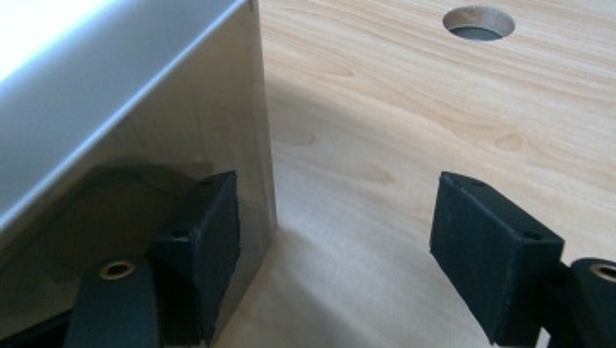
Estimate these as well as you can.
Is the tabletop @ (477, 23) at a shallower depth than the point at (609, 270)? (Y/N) N.
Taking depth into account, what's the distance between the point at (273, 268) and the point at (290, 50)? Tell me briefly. About 17 cm.
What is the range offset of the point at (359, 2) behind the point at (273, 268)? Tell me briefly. Around 15 cm, I think.
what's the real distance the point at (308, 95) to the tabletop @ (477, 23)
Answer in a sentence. I get 16 cm.
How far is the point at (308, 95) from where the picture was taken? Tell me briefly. Somewhere near 24 cm.
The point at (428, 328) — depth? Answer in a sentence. It's 14 cm away.
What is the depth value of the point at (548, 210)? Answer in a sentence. I'd say 17 cm.
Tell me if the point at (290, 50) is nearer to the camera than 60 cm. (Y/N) Y.
